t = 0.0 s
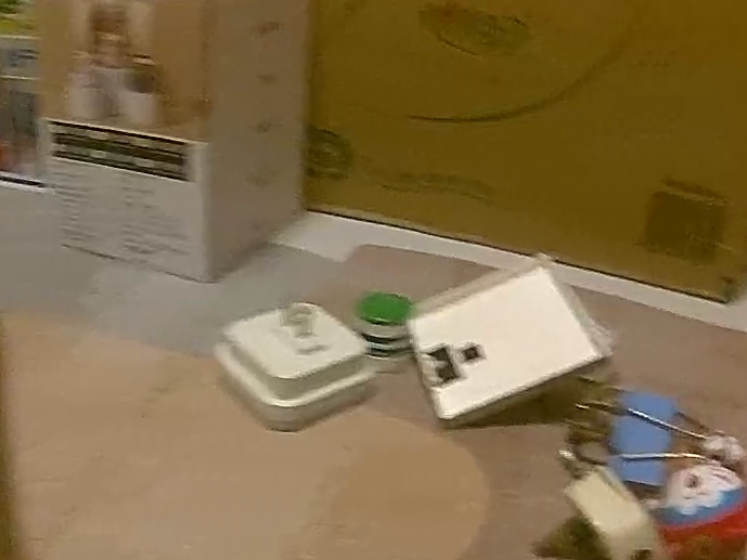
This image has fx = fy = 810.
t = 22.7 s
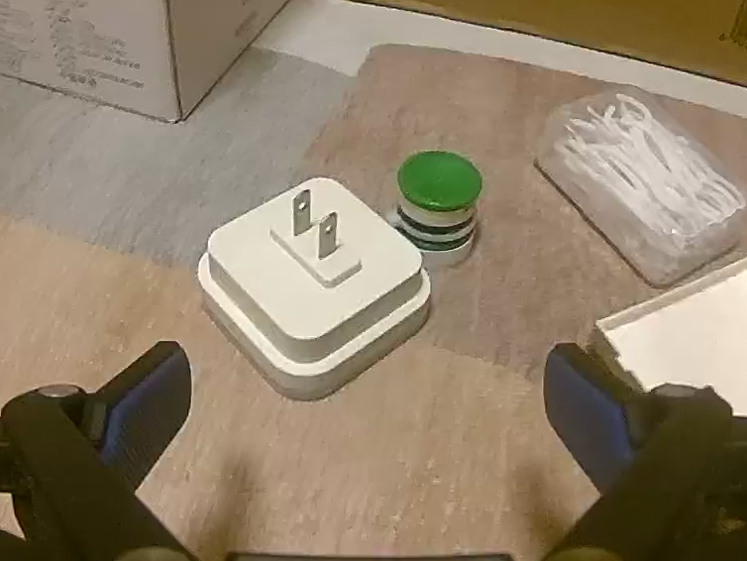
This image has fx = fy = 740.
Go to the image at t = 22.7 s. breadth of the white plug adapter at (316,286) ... 6 centimeters
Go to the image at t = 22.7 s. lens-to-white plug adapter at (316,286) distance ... 22 centimeters
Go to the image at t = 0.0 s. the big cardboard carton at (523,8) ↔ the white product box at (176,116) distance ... 22 centimeters
